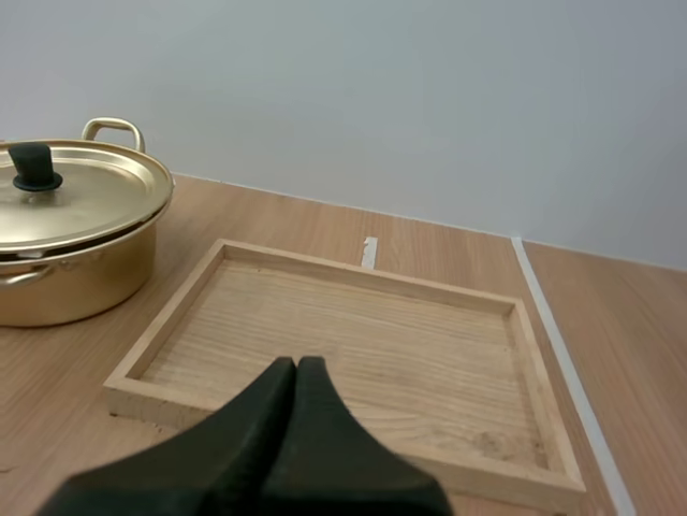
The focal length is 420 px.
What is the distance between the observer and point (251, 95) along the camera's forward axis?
1.401 feet

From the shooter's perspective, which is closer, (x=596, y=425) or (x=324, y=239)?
(x=596, y=425)

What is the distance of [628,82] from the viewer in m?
0.373

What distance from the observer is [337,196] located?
18.98 inches

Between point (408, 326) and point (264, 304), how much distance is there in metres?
0.111

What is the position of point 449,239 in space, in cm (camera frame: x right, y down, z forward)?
(11.3, -2.5, 45.8)

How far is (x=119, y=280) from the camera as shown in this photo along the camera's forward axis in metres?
0.287

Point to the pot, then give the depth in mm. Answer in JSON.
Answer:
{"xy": [64, 238], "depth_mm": 239}

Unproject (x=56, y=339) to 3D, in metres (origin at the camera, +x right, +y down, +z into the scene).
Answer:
(-0.192, 0.051, 0.272)

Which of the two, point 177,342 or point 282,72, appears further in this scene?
point 282,72

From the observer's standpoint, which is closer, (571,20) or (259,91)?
(571,20)

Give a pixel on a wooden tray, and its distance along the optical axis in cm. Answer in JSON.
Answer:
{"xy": [323, 270], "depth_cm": 34.6}

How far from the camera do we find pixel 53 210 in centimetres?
26.3

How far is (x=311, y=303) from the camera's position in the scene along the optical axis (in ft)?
1.064

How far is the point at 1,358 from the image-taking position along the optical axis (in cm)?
25.5

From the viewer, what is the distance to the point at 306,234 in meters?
0.423

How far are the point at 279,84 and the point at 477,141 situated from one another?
20.8 centimetres

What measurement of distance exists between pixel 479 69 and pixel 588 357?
270mm

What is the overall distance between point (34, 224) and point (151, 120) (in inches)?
9.90
